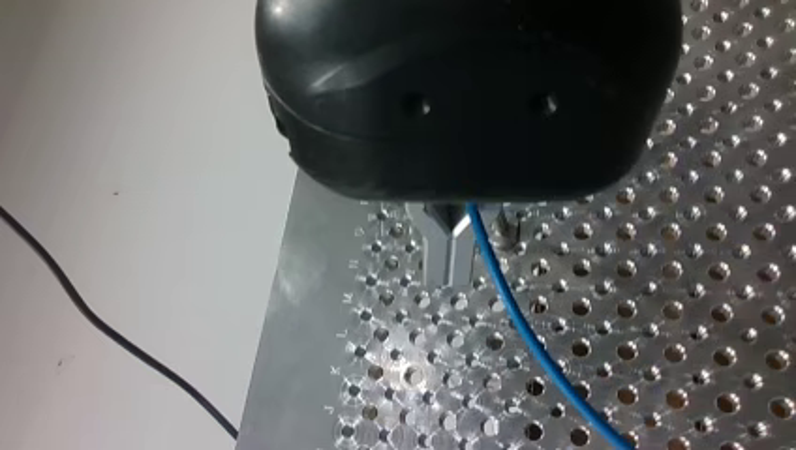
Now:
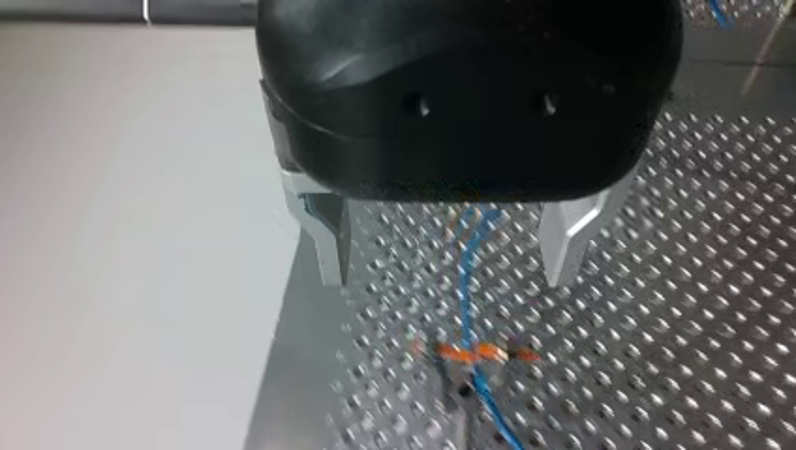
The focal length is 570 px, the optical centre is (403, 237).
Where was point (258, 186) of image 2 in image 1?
out of view
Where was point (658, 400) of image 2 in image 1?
[741, 143]
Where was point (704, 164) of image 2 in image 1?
out of view
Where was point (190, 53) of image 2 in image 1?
out of view
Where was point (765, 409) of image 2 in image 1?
out of view
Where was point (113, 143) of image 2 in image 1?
out of view
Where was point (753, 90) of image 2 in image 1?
out of view
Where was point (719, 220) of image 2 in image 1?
out of view
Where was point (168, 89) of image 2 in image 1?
out of view
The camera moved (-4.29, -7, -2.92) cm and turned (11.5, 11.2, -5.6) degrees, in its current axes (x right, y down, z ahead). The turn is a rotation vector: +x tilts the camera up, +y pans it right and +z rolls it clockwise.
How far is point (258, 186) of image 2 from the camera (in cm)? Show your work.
In image 1: out of view, so can't triangulate
Depth ≈ 47.2 cm
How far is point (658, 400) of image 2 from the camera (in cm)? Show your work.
In image 1: (741, 143)
Lens distortion: small
With the camera's turn undone = (741, 143) rotated by (-11.5, -11.2, 5.6) degrees = (604, 287)
Disparity in y = 287 - 400 = -113 px
Pixels from centre = 287 - 237 = 50 px
Depth = (focal length × move down - pixels from centre × move ahead) / disparity = (570 × (-7) - 50 × (-2.92)) / (-113) = (-3990 - (-146)) / (-113) = -3844 / (-113) = 34.0 cm
